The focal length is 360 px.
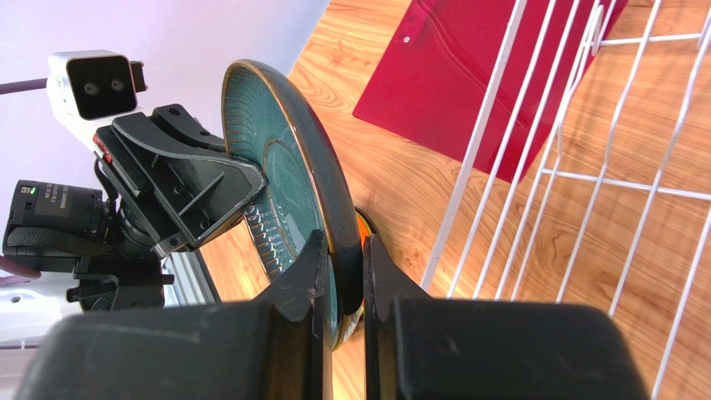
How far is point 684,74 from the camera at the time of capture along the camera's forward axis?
0.260 meters

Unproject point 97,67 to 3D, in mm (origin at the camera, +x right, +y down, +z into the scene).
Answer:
(-176, -91, 246)

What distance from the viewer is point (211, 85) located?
631 mm

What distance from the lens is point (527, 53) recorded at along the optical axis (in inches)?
13.47

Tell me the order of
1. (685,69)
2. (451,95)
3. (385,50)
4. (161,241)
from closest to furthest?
(161,241), (685,69), (451,95), (385,50)

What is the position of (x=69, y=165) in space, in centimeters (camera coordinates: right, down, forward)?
(-48.3, -5.7, 60.9)

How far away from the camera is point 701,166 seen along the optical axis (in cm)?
24.0

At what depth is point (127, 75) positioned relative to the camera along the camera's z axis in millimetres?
263

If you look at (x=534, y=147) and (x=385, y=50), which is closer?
(x=534, y=147)

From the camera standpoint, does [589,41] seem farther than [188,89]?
No

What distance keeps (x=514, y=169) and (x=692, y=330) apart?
0.533 ft

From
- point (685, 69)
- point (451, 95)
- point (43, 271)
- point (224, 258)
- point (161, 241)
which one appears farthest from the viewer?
point (224, 258)

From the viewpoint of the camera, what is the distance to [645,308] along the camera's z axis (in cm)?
24.1

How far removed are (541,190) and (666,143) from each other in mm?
88

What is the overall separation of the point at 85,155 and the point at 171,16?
0.920 ft

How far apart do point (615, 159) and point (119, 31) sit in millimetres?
651

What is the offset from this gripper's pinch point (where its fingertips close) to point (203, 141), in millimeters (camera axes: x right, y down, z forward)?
(-101, -57, 96)

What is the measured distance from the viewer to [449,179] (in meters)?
0.367

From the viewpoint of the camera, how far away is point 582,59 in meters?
0.305

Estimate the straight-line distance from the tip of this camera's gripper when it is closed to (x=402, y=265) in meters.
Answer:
0.239

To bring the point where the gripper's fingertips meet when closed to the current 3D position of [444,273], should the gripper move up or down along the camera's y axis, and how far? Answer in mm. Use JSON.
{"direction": "down", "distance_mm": 55}

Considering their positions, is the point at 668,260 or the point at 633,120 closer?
the point at 668,260

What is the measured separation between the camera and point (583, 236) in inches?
10.85

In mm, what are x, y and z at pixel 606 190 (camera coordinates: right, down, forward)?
(197, -6, 273)

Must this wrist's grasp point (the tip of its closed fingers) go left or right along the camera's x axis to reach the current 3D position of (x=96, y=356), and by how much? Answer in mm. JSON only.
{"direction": "left", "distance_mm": 22}

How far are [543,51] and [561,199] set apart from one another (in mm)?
144

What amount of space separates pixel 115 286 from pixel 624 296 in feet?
1.310
